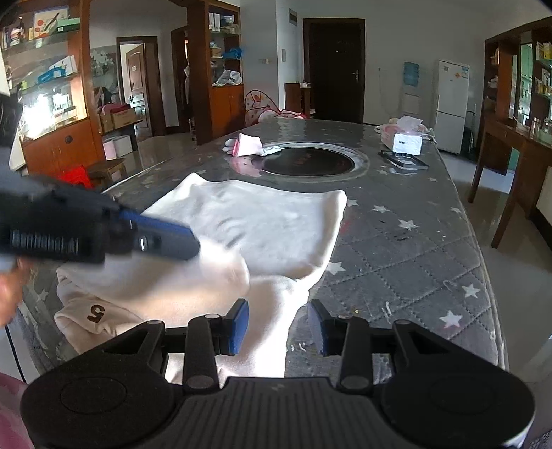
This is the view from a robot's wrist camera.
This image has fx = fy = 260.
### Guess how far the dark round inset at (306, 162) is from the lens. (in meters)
0.57 m

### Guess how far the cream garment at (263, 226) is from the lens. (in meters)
0.33 m

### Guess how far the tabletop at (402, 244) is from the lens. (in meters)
0.30 m

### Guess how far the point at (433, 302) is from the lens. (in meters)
0.21 m

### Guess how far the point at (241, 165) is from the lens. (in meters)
0.56 m

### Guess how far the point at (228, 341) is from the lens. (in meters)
0.09 m

